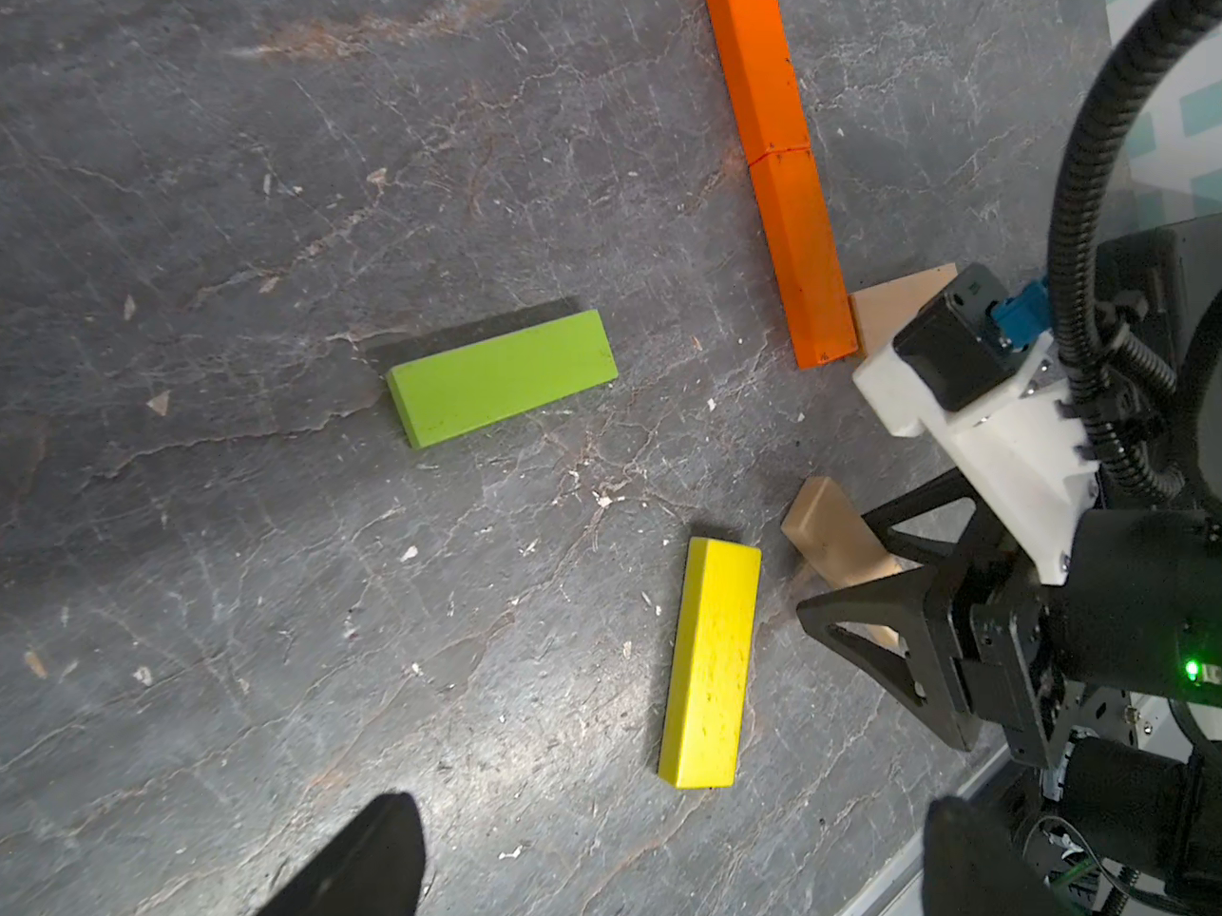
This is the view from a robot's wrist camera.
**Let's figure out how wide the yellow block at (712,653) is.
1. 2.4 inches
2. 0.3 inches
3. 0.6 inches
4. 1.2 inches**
4.

